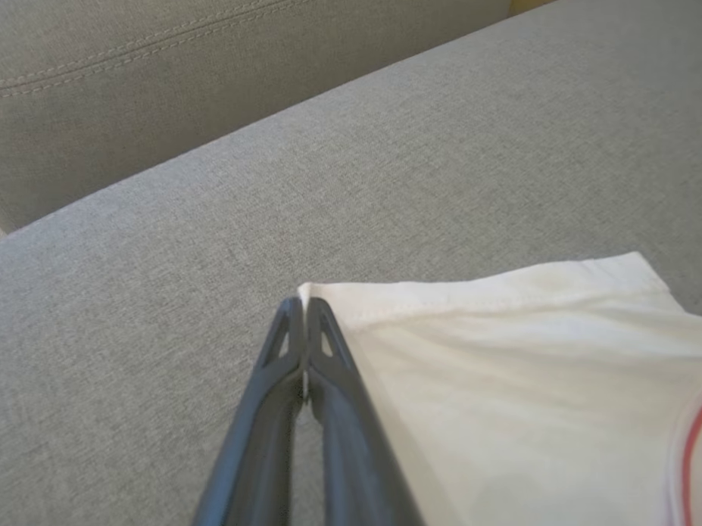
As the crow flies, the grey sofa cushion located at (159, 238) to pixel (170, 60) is 17.8cm.
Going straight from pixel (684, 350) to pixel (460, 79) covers 15.3cm.
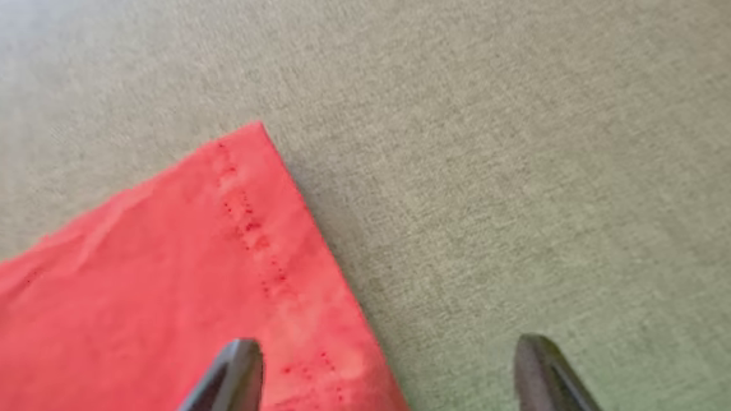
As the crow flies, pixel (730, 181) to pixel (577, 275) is 4.2cm.
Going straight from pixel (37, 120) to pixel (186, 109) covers 6.4cm.
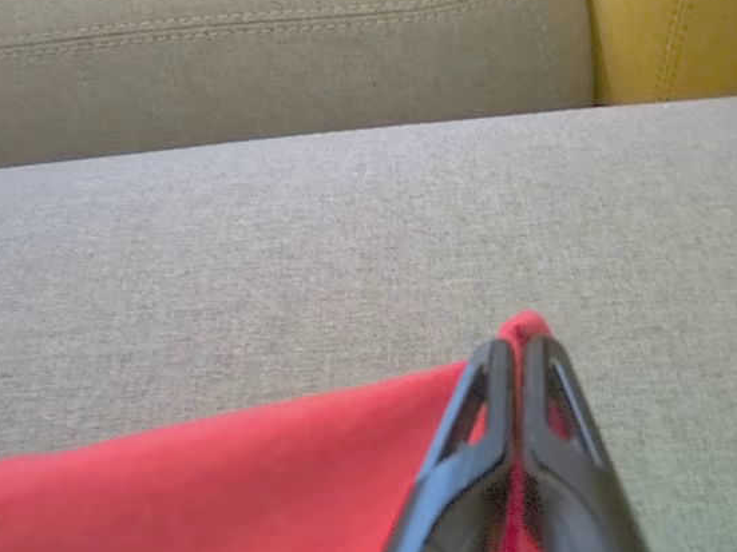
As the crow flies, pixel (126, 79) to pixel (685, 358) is 34.4cm.
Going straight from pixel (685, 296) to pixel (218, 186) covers 15.7cm.
